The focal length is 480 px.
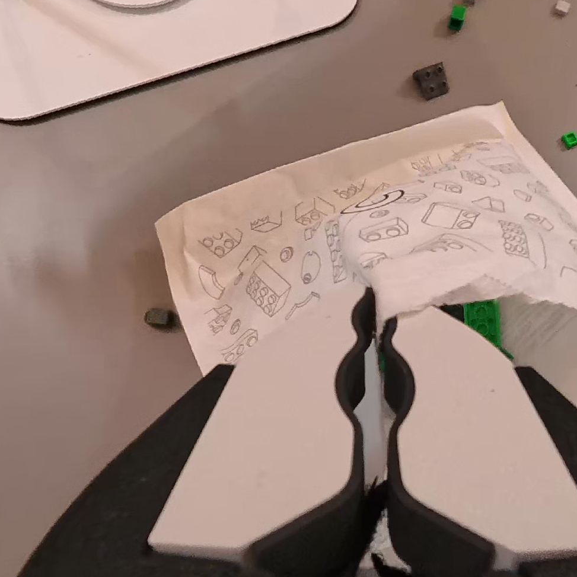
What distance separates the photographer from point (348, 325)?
10.7 centimetres

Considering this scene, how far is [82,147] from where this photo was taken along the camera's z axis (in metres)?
0.28

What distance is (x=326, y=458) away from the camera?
7.4 cm

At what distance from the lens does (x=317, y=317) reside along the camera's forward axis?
111 millimetres

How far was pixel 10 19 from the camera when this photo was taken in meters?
0.31

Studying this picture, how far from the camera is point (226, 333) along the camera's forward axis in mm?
242

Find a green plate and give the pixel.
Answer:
(481,319)

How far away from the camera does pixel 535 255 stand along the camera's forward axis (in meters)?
0.14

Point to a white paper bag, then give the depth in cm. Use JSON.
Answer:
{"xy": [419, 224], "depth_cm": 15.6}

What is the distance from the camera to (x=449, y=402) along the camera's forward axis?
82mm
